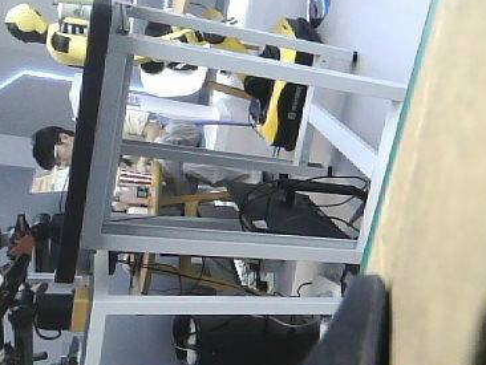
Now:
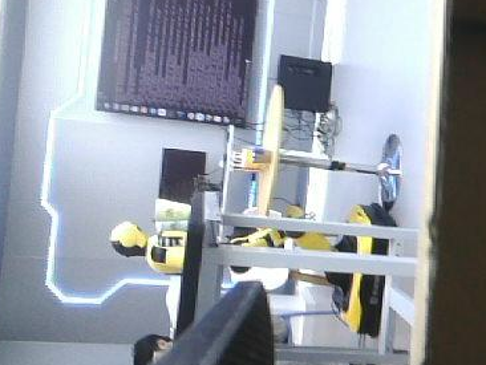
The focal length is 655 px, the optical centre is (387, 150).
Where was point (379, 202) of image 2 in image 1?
[306, 17]
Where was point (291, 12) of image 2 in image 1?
out of view
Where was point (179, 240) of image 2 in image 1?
[84, 29]
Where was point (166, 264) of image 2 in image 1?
[69, 54]
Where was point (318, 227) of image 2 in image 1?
[239, 33]
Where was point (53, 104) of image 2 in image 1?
out of view
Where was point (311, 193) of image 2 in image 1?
[233, 1]
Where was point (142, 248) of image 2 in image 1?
[42, 35]
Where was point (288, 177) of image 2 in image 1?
out of view
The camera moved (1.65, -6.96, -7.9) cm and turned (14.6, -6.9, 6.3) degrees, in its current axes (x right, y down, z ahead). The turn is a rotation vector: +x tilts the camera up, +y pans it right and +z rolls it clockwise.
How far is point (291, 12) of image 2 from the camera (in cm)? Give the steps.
Same point in image 1: out of view, so can't triangulate
Depth by eye ≈ 554.3 cm
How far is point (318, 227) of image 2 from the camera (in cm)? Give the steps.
Same point in image 1: (239, 33)
Lens distortion: small
Corrected for the turn = (239, 33) rotated by (-14.6, 6.9, -6.3) degrees = (319, 214)
Parallax in y = 214 - 227 = -13 px
Pixels from centre = 214 - 150 = 64 px
Depth = (focal length * move down - pixels from centre * move ahead) / parallax = (655 * (-6.96) - 64 * (-7.9)) / (-13) = (-4558.8 - (-505.6)) / (-13) = -4053.2 / (-13) = 311.8 cm
